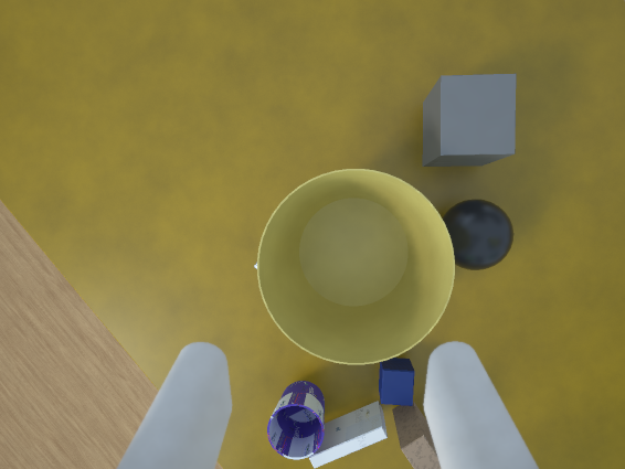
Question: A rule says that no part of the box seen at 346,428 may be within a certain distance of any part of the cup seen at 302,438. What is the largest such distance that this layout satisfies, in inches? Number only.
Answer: 0.2

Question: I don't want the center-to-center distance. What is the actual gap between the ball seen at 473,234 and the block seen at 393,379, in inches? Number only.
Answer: 4.3

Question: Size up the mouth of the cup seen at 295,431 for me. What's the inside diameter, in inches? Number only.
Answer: 1.9

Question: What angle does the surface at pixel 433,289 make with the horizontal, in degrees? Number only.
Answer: 86

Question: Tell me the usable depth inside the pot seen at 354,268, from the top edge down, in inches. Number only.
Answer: 4.6

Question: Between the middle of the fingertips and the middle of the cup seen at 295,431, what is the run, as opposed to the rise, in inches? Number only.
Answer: 6.6

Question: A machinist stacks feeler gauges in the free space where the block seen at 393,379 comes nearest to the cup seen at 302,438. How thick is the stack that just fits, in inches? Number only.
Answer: 2.2

